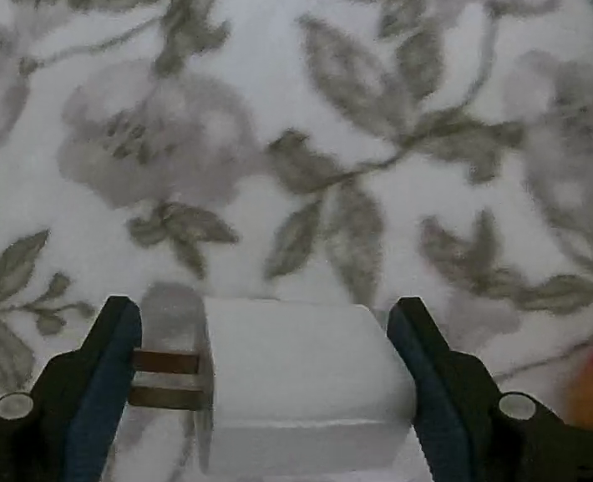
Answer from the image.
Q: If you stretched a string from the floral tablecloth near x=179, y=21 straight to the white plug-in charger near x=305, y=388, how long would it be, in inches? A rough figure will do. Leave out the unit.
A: 6
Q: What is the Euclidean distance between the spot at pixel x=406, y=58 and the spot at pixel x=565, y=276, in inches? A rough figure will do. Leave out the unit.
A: 4
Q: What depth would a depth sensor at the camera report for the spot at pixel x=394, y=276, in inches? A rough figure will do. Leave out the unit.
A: 7
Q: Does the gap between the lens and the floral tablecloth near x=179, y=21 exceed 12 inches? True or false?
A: false
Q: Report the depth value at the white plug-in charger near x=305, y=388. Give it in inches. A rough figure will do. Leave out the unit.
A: 4
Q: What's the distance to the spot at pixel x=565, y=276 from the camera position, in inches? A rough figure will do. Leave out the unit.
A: 7
